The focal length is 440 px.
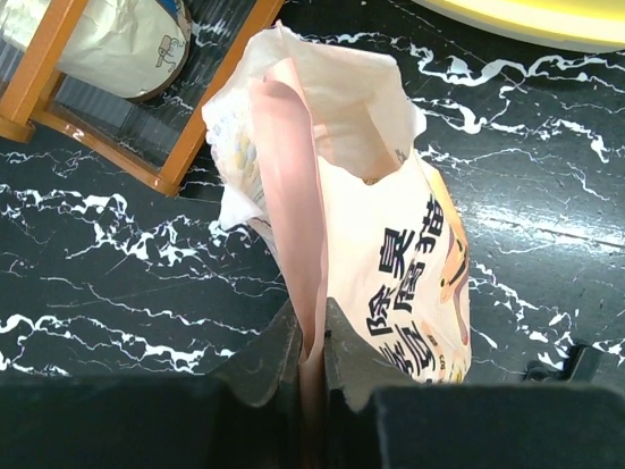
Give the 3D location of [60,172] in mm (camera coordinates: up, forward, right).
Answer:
(65, 466, -264)

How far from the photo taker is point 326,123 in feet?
0.661

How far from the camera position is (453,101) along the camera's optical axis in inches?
14.93

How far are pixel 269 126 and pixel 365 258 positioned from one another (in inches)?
2.89

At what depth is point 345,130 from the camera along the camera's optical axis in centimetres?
20.4

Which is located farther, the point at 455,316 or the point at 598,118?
the point at 598,118

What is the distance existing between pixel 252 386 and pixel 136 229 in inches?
15.99

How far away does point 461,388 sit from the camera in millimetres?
35

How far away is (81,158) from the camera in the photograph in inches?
18.14

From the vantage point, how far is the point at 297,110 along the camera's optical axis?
0.405ft

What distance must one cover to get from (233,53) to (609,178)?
0.335 metres

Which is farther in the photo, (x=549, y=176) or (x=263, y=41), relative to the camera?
(x=549, y=176)

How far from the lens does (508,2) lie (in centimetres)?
29.2

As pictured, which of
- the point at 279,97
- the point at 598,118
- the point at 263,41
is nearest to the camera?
the point at 279,97

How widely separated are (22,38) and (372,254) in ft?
0.984

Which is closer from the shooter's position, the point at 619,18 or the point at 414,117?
the point at 414,117

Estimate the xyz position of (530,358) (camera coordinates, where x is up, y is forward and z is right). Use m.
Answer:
(-0.103, 0.359, 0.181)

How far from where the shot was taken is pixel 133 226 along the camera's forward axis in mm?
444

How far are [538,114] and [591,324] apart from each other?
0.580 feet

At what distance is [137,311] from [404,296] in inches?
12.67

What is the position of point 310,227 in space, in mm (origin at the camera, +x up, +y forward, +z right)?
(2, 129, -1)

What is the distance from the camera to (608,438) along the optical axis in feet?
0.101

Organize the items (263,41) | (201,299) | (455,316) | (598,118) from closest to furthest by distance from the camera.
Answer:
1. (263,41)
2. (455,316)
3. (598,118)
4. (201,299)
